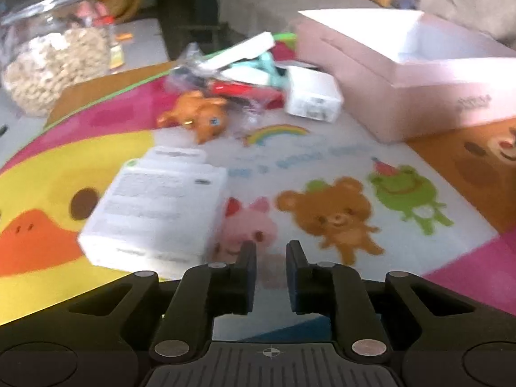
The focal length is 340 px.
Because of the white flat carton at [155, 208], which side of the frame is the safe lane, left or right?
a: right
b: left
a
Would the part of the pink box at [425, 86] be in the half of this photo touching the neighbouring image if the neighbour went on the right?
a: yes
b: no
a
